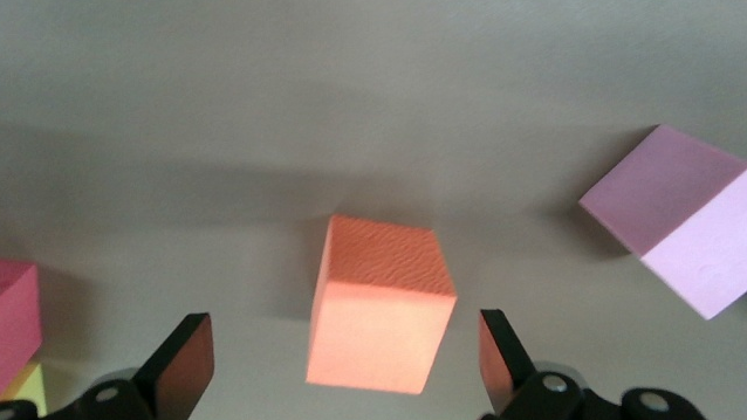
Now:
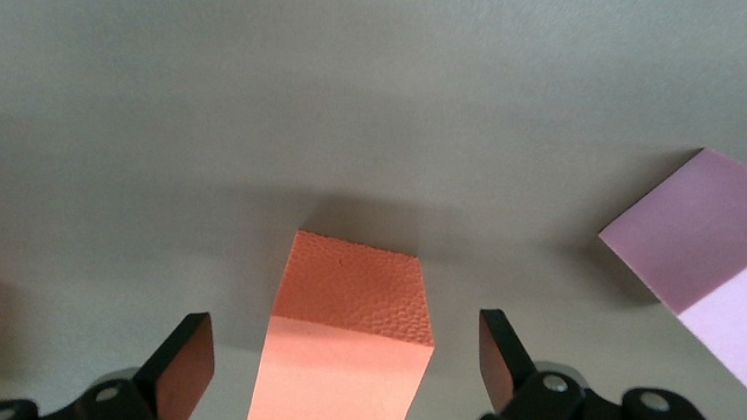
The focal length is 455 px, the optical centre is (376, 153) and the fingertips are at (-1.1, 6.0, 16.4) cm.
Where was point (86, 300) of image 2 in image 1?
[147, 283]
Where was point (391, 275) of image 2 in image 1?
[414, 245]
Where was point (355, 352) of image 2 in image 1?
[393, 307]
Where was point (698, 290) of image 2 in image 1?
[656, 237]
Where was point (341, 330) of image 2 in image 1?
[382, 289]
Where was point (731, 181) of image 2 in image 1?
[680, 151]
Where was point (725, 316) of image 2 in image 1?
[677, 255]
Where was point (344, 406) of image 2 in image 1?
[386, 350]
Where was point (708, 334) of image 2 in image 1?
[665, 270]
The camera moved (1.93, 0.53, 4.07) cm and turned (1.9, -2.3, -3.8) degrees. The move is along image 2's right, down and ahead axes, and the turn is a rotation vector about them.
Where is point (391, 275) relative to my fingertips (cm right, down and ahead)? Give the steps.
Same point in image 1: (414, 245)
Lens distortion: small
Without the rotation = (414, 245) rotated by (-1.9, 2.3, 3.8) degrees = (426, 264)
Disparity in x = 426 − 391 = 35 px
Pixels from centre = 426 − 376 = 50 px
Depth = (focal length × move right − pixels from centre × move ahead) ÷ disparity = (455 × 1.93 − 50 × 4.07) ÷ 35 = (878.15 − 203.5) ÷ 35 = 674.65 ÷ 35 = 19.3 cm
Right of the camera = (x − centre x) × depth ÷ focal length = (391 − 376) × 19.3 ÷ 455 = 0.6 cm
Down from the camera = (y − centre y) × depth ÷ focal length = (275 − 153) × 19.3 ÷ 455 = 5.2 cm
Offset = (right, down, depth) − fingertips = (0.6, 5.2, 19.3) − (-1.1, 6.0, 16.4) = (1.7, -0.8, 2.9) cm
If I closed now, would that point be between the fingertips? no
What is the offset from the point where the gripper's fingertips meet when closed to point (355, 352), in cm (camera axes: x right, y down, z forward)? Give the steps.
Same point in image 1: (393, 307)
Lens distortion: small
Without the rotation = (393, 307) rotated by (-1.9, 2.3, 3.8) degrees = (401, 326)
Disparity in x = 401 − 355 = 46 px
Pixels from centre = 401 − 376 = 25 px
Depth = (focal length × move right − pixels from centre × move ahead) ÷ disparity = (455 × 1.93 − 25 × 4.07) ÷ 46 = (878.15 − 101.75) ÷ 46 = 776.4 ÷ 46 = 16.9 cm
Right of the camera = (x − centre x) × depth ÷ focal length = (355 − 376) × 16.9 ÷ 455 = -0.8 cm
Down from the camera = (y − centre y) × depth ÷ focal length = (352 − 153) × 16.9 ÷ 455 = 7.4 cm
Offset = (right, down, depth) − fingertips = (-0.8, 7.4, 16.9) − (-1.1, 6.0, 16.4) = (0.3, 1.4, 0.5) cm
If I closed now, would that point be between the fingertips? maybe
